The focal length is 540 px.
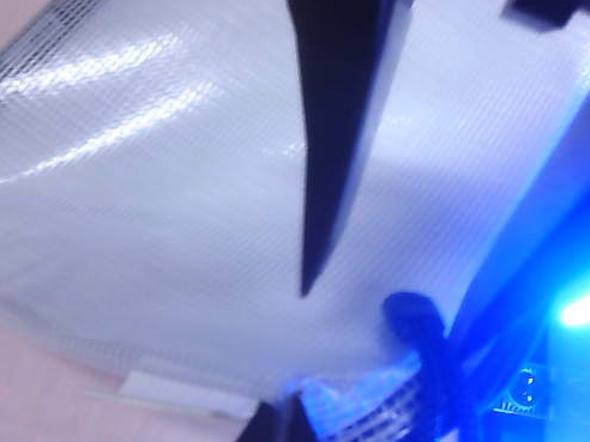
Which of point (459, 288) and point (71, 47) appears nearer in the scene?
point (459, 288)

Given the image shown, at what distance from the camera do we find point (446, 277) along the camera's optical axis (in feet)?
0.708

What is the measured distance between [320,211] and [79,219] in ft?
0.460

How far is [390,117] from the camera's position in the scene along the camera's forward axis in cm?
23.6

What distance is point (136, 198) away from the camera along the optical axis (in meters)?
0.226

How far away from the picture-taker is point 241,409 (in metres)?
0.205

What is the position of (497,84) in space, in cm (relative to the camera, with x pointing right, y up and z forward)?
(9.1, 6.1, 23.6)

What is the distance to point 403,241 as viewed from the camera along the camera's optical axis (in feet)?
0.725

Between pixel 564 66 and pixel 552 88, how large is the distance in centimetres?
1.3

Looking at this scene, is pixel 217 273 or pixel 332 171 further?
pixel 217 273

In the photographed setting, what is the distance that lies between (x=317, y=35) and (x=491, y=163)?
15.9 cm

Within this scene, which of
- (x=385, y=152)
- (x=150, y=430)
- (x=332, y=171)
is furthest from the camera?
(x=385, y=152)

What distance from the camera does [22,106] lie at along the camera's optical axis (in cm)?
23.8

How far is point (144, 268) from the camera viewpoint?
0.218m

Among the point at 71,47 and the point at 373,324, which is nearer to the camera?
the point at 373,324

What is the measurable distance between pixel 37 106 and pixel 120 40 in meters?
0.047

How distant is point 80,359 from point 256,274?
7.1cm

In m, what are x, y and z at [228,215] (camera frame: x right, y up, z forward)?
(-0.027, 0.003, 0.228)

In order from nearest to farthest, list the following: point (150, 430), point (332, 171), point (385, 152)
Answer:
point (332, 171), point (150, 430), point (385, 152)

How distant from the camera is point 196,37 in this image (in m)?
0.257

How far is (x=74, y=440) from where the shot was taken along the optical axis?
0.205 meters

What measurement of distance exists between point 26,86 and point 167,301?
0.373ft

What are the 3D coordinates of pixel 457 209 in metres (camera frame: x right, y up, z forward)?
(0.068, 0.005, 0.224)
